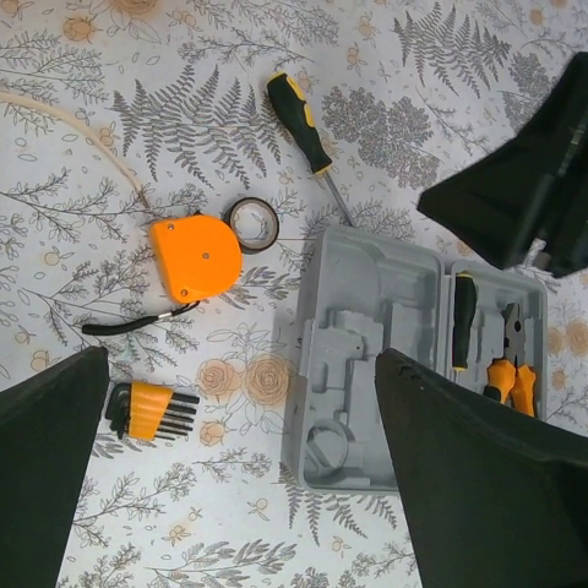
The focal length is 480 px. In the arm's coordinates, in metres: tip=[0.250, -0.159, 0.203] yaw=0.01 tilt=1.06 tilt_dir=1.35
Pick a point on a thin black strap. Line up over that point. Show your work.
Thin black strap: at (90, 330)
Spot straight below the gripper: (135, 362)
Error right in the picture ≈ -0.031 m
Error up in the picture ≈ 0.020 m
Picture right, in the arm's axes = (cos(yaw), sin(yaw)) = (cos(0.01), sin(0.01)) = (1.000, 0.010)
Picture up, in the arm's axes = (-sin(yaw), cos(yaw)) = (-0.010, 1.000)
Move = error right × picture right + error up × picture up = -0.031 × (1.000, 0.010) + 0.020 × (-0.010, 1.000) = (-0.031, 0.020) m
New position = tip + move = (0.250, -0.159) + (-0.031, 0.020) = (0.219, -0.139) m
Distance to move = √((-0.031)² + 0.020²) = 0.037 m
Lined up before moving (within 0.02 m)? 0.037 ≥ 0.02, so no
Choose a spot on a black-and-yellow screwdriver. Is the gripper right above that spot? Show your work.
Black-and-yellow screwdriver: at (288, 98)
Spot straight below the gripper: (135, 362)
Error right in the picture ≈ 0.105 m
Error up in the picture ≈ 0.203 m
Picture right, in the arm's axes = (cos(yaw), sin(yaw)) = (cos(0.01), sin(0.01)) = (1.000, 0.010)
Picture up, in the arm's axes = (-sin(yaw), cos(yaw)) = (-0.010, 1.000)
Move = error right × picture right + error up × picture up = 0.105 × (1.000, 0.010) + 0.203 × (-0.010, 1.000) = (0.103, 0.204) m
New position = tip + move = (0.250, -0.159) + (0.103, 0.204) = (0.353, 0.045) m
Distance to move = √(0.103² + 0.204²) = 0.229 m
Lined up (within 0.02 m)? 0.229 ≥ 0.02, so no
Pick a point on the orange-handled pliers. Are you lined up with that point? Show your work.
Orange-handled pliers: at (511, 379)
Spot straight below the gripper: (135, 362)
Error right in the picture ≈ 0.322 m
Error up in the picture ≈ -0.014 m
Picture right, in the arm's axes = (cos(yaw), sin(yaw)) = (cos(0.01), sin(0.01)) = (1.000, 0.010)
Picture up, in the arm's axes = (-sin(yaw), cos(yaw)) = (-0.010, 1.000)
Move = error right × picture right + error up × picture up = 0.322 × (1.000, 0.010) + (-0.014) × (-0.010, 1.000) = (0.322, -0.011) m
New position = tip + move = (0.250, -0.159) + (0.322, -0.011) = (0.572, -0.170) m
Distance to move = √(0.322² + (-0.011)²) = 0.322 m
Lined up (within 0.02 m)? 0.322 ≥ 0.02, so no
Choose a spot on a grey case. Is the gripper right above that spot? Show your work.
Grey case: at (375, 293)
Spot straight below the gripper: (135, 362)
Error right in the picture ≈ 0.195 m
Error up in the picture ≈ 0.058 m
Picture right, in the arm's axes = (cos(yaw), sin(yaw)) = (cos(0.01), sin(0.01)) = (1.000, 0.010)
Picture up, in the arm's axes = (-sin(yaw), cos(yaw)) = (-0.010, 1.000)
Move = error right × picture right + error up × picture up = 0.195 × (1.000, 0.010) + 0.058 × (-0.010, 1.000) = (0.194, 0.060) m
New position = tip + move = (0.250, -0.159) + (0.194, 0.060) = (0.444, -0.099) m
Distance to move = √(0.194² + 0.060²) = 0.203 m
Lined up (within 0.02 m)? 0.203 ≥ 0.02, so no
